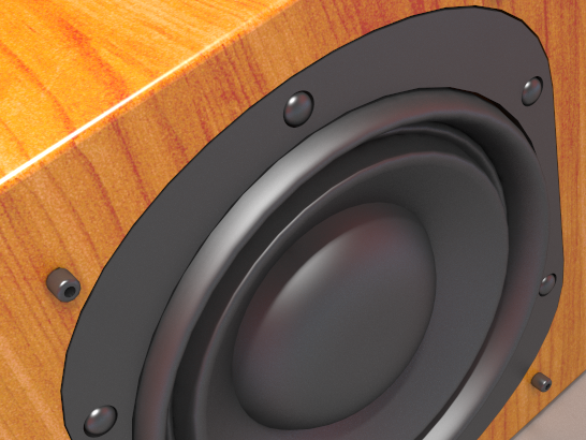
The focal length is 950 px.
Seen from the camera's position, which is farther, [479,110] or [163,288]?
[479,110]

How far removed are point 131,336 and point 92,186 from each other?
0.07 metres

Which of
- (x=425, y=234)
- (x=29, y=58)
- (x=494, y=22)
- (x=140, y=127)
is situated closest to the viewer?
(x=140, y=127)

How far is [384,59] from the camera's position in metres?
0.37

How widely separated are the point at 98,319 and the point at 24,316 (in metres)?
0.03

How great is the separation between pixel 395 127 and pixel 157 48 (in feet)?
0.35

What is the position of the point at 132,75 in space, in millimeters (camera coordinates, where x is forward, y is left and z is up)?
(317, 54, 48)

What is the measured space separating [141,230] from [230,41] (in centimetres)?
7

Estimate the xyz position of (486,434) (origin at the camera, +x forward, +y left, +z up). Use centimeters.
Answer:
(57, -11, -13)

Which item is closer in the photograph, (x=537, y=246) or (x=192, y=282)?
(x=192, y=282)

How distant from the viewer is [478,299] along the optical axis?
1.65ft

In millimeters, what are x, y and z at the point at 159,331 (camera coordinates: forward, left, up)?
(362, 51, -42)

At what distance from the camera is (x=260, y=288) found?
1.36 feet

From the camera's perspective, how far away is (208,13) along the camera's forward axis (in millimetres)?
335

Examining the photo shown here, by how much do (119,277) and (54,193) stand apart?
0.15 feet

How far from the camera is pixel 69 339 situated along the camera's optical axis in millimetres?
336

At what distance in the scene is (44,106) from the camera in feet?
1.04

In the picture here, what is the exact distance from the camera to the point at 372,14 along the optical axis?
36 cm

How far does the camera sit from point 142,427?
375 millimetres

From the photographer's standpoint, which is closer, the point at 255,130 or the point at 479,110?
the point at 255,130

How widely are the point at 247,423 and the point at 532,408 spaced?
22cm

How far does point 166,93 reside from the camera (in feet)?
1.04

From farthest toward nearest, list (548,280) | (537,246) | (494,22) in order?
(548,280)
(537,246)
(494,22)
